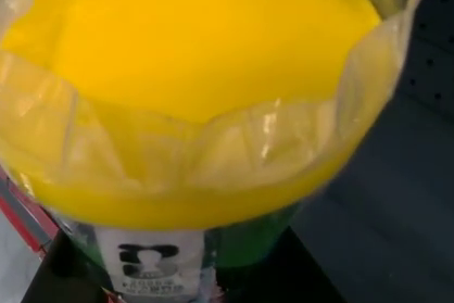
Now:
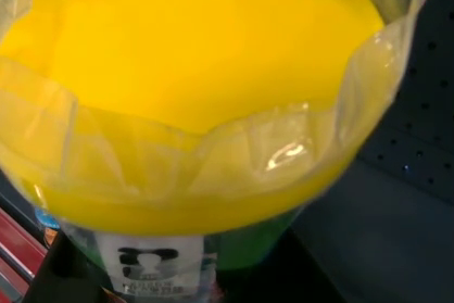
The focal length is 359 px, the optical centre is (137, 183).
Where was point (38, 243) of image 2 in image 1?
hidden
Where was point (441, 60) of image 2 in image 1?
out of view
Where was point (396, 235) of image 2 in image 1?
out of view
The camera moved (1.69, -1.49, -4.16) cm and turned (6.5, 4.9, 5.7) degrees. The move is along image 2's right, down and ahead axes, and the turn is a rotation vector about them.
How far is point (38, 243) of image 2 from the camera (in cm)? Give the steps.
In image 1: hidden, so can't triangulate
Depth ≈ 33.0 cm
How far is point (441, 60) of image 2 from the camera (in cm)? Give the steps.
In image 1: out of view, so can't triangulate
Depth ≈ 29.8 cm
